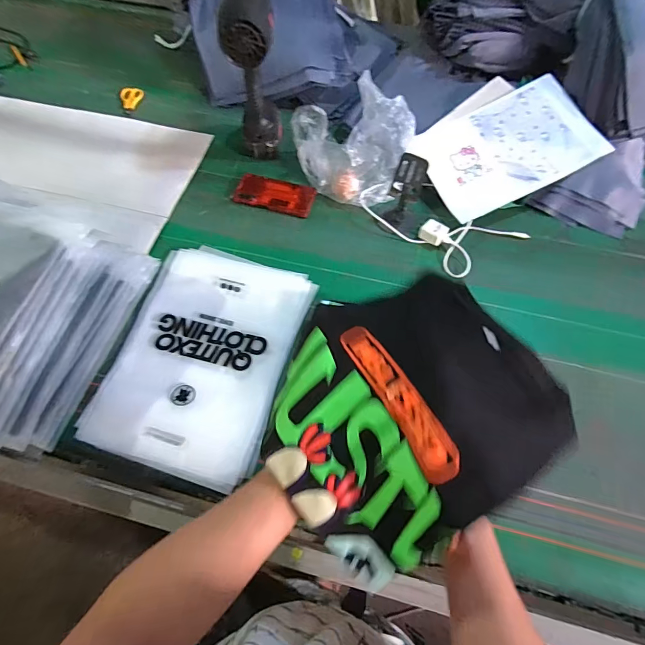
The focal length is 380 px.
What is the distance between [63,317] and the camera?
1.890ft

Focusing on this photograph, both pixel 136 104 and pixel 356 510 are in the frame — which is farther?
pixel 136 104

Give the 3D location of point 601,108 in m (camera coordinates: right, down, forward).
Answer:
(0.558, -0.428, 0.755)

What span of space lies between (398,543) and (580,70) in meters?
0.955

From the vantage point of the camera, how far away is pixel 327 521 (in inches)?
13.32

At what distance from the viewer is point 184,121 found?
95.7 cm

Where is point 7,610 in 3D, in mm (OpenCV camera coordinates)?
(-1185, 1084, 1420)

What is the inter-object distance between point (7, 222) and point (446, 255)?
719mm

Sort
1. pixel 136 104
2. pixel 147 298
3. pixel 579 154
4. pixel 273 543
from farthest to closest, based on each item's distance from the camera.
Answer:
pixel 136 104
pixel 579 154
pixel 147 298
pixel 273 543

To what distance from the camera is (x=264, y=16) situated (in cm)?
64.1

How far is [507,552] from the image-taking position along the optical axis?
0.553 meters

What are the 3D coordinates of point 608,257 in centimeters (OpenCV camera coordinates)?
(58.4, -13.4, 77.3)

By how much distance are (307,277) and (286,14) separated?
636mm

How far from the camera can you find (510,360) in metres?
0.338

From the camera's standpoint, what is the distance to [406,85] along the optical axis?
89.6 cm

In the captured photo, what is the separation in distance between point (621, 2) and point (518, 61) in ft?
0.642

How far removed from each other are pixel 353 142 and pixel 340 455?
24.51 inches

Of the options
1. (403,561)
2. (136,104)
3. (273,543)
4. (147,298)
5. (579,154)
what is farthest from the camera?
(136,104)

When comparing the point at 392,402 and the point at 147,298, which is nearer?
the point at 392,402

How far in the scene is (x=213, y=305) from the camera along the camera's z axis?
0.683 meters

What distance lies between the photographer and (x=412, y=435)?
1.007ft

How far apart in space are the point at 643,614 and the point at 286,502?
53.5 cm

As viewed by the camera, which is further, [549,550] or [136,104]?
[136,104]
